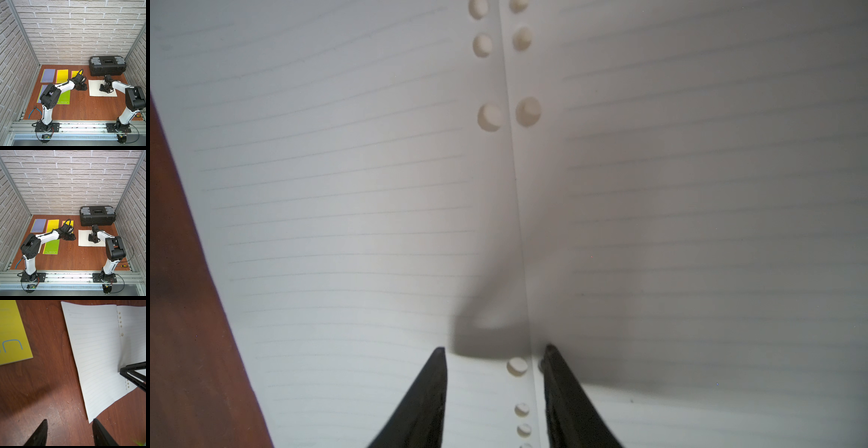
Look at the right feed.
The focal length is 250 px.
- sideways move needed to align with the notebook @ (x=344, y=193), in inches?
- 2.4 in left
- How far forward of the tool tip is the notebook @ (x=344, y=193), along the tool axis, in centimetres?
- 2.8 cm
